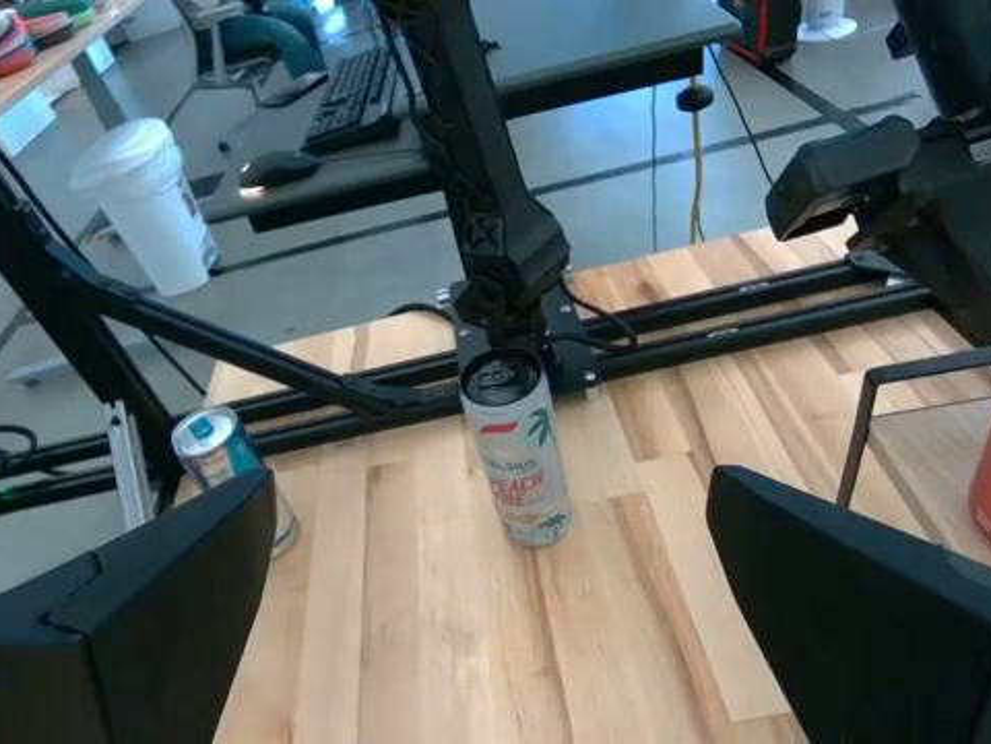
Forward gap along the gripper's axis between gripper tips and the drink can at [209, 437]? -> 13.8 inches in the pointing direction.
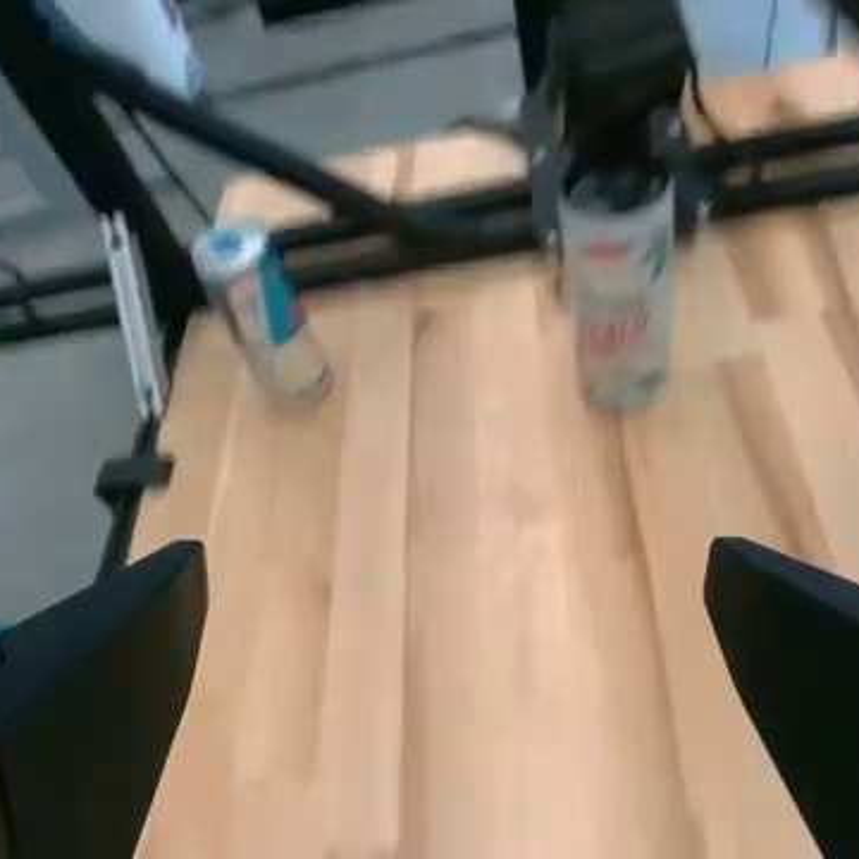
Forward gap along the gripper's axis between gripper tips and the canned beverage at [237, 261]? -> 14.8 inches in the pointing direction.
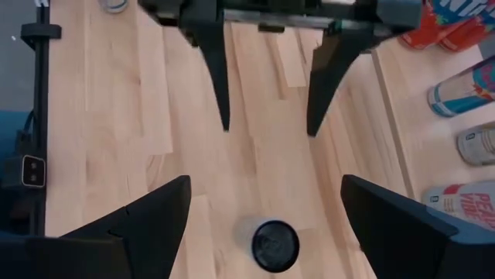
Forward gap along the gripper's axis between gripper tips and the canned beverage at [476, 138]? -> 8.6 inches in the pointing direction.
